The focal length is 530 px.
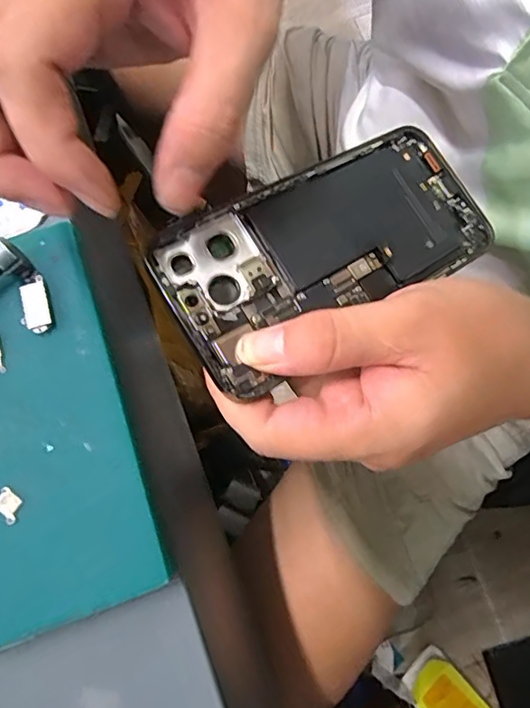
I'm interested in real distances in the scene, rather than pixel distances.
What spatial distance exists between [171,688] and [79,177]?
20.2 centimetres

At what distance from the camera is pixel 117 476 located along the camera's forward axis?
233 millimetres

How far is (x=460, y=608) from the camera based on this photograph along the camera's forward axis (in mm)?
905

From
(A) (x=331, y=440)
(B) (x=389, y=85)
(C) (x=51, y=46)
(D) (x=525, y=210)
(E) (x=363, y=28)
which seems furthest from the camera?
(E) (x=363, y=28)

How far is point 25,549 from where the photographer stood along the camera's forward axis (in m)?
0.232

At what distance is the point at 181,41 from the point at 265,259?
8.8cm

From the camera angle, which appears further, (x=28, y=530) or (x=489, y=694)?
(x=489, y=694)

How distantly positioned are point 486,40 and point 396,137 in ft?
0.205

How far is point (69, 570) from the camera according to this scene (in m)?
0.231

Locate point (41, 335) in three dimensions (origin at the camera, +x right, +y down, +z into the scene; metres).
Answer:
(-0.097, -0.010, 0.243)

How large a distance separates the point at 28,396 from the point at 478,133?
0.268m

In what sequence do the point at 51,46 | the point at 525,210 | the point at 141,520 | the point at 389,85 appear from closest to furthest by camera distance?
the point at 51,46 → the point at 141,520 → the point at 525,210 → the point at 389,85

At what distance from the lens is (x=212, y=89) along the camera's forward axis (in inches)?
6.84

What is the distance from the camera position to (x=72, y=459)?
0.235 meters

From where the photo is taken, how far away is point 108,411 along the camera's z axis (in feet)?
0.777

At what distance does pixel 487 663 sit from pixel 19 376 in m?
0.921

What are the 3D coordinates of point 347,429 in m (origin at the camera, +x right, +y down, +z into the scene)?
(0.030, 0.026, 0.195)

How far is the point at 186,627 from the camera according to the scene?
23.8cm

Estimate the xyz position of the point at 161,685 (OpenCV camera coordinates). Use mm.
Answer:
(-41, 133, 234)

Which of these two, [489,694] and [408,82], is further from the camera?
[489,694]

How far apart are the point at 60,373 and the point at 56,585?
0.085m

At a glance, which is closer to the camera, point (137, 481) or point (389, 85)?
point (137, 481)

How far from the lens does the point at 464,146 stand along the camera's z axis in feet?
1.000
